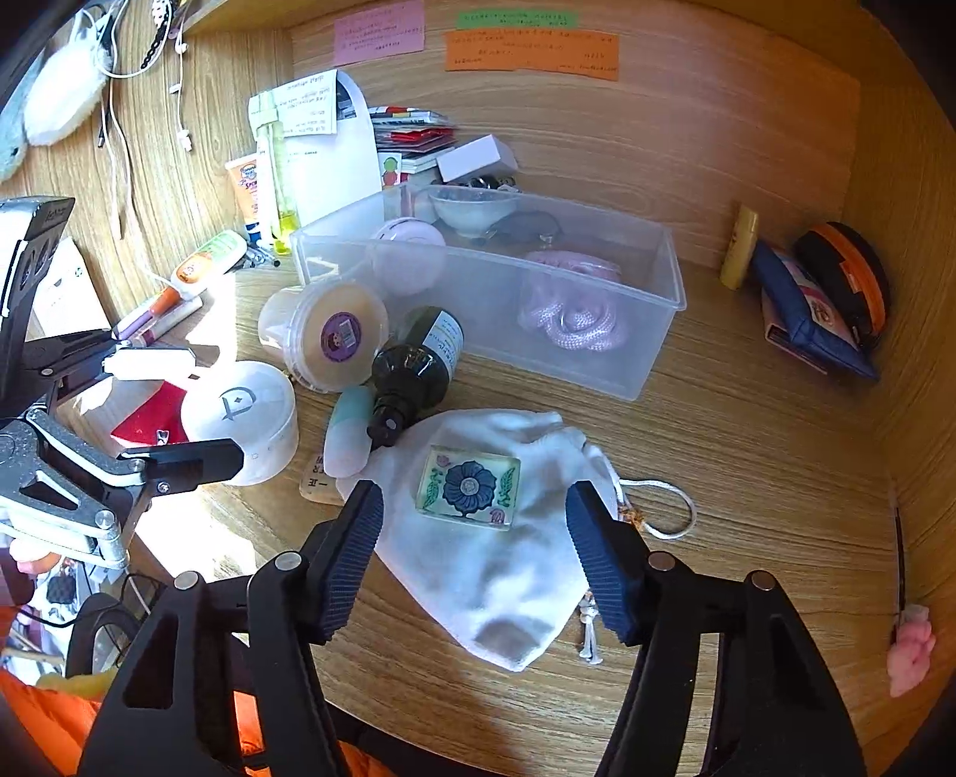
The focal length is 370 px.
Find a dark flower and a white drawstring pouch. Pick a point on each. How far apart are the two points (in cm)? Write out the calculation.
Dark flower: pixel (469, 484), depth: about 12.8 cm
White drawstring pouch: pixel (502, 592), depth: about 11.1 cm
Offset in the image plane: about 3.6 cm
Depth offset = 12.8 - 11.1 = 1.7 cm
Total distance = sqrt(offset in the image plane^2 + depth offset^2) = sqrt(3.6^2 + 1.7^2) = 4.0 cm
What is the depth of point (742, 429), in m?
0.194
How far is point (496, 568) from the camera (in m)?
0.116
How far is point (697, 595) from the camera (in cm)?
5.9
